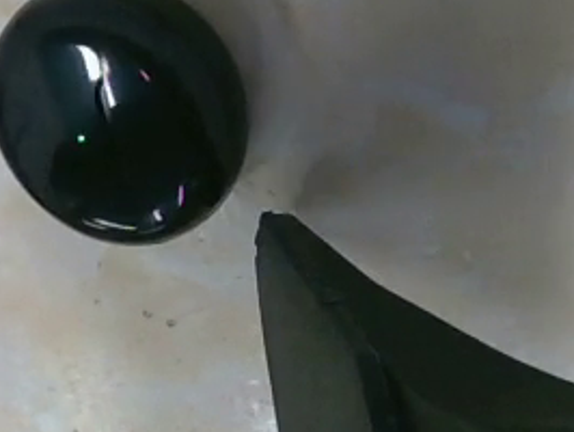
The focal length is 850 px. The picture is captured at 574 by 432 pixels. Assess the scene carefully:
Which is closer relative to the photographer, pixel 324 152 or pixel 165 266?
pixel 324 152

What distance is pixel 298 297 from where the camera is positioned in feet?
0.376

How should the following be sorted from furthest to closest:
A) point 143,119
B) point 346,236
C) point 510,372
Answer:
point 346,236
point 143,119
point 510,372

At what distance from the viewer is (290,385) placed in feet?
0.401

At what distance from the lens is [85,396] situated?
20.4cm

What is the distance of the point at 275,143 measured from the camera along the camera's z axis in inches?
6.00

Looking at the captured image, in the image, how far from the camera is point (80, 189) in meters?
0.140

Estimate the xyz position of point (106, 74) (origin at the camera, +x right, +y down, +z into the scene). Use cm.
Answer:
(-2.8, -2.2, 12.9)

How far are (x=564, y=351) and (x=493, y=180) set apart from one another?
1.27 inches

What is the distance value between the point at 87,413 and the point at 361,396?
0.136m

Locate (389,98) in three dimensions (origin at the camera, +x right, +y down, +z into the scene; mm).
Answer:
(16, -19, 141)

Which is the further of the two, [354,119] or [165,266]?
[165,266]

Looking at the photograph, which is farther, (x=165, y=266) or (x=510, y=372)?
(x=165, y=266)

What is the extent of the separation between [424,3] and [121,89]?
0.159 ft

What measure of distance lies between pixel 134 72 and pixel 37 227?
68mm

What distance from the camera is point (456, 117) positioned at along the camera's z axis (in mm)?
139

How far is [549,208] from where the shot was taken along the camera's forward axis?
14.1 centimetres

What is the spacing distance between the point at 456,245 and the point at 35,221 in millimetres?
90

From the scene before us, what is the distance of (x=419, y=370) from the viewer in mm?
84

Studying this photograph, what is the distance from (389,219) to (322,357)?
5.3 cm

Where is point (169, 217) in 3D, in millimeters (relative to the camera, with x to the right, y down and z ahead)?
(-20, 0, 141)

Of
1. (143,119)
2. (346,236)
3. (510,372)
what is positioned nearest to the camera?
(510,372)

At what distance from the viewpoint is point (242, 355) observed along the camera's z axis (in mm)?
179
